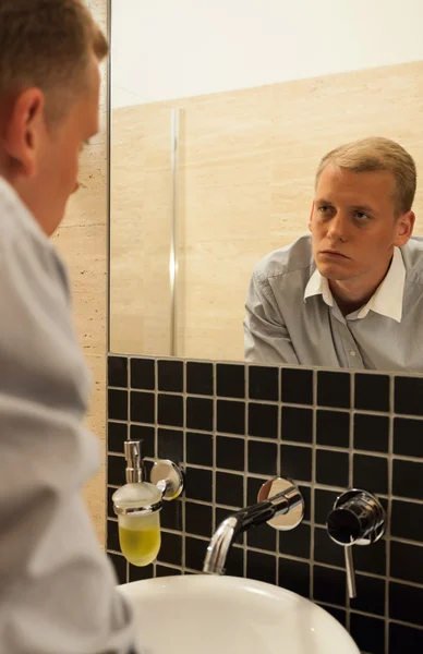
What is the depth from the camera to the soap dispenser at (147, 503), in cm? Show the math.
Opposite edges: (160, 459), (136, 566)
Actual span across the view ≈ 18.2 cm
Span in pixels = √((160 - 136)² + (566 - 459)²) = 110 px
Focal length ≈ 660 px
Distance from the camera = focal length × actual span / span in pixels = 660 × 18.2 / 110 = 109.2 cm
